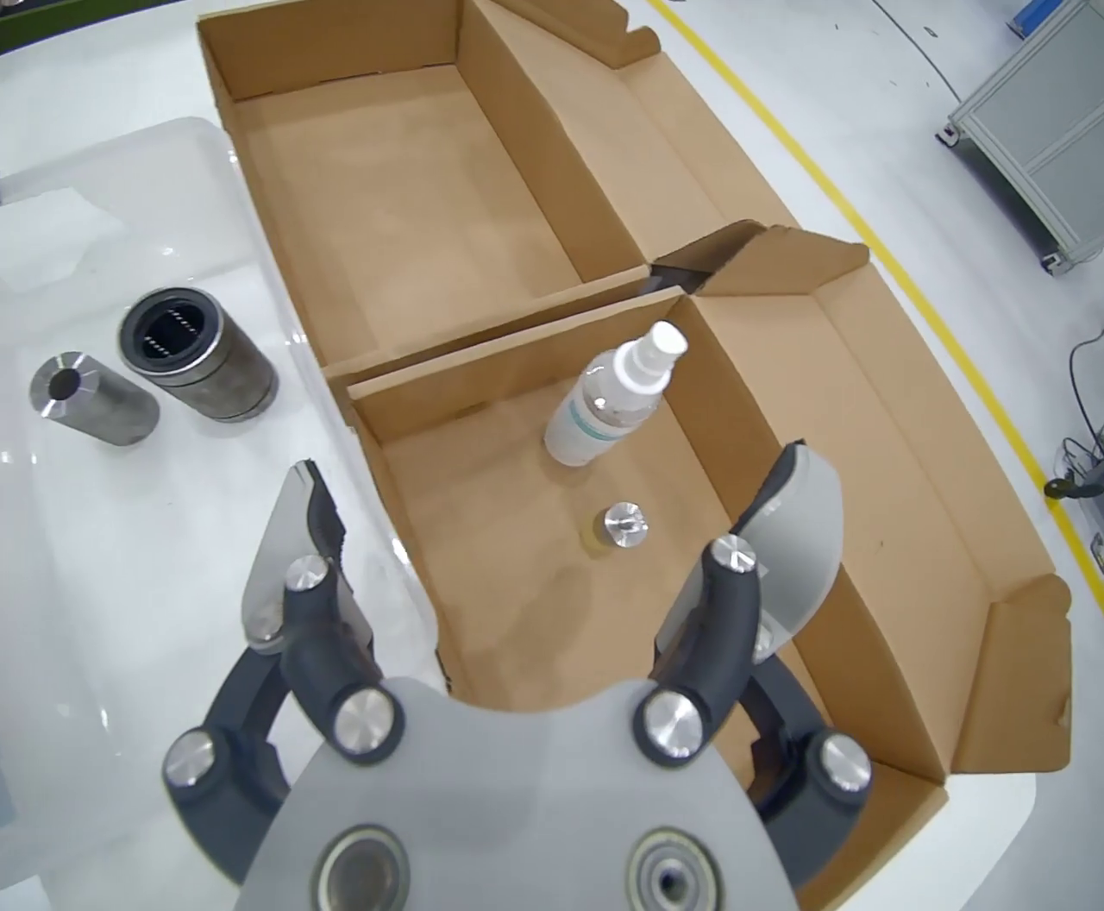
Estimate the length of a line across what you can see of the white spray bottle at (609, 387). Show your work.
Physical span ≈ 3.8 cm
Endpoints: (587, 365), (643, 421)
Apparent span = sqrt((643 - 587)^2 + (421 - 365)^2) = 79 px
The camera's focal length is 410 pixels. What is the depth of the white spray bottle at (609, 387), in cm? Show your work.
Depth = focal length * physical span / apparent span = 410 * 3.8 / 79 = 19.7 cm
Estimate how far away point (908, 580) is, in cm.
25.1
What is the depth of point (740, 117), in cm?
149.8
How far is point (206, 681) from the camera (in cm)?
21.7
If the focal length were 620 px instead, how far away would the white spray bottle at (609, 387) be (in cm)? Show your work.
Depth = focal length * physical span / apparent span = 620 * 3.8 / 79 = 29.8 cm
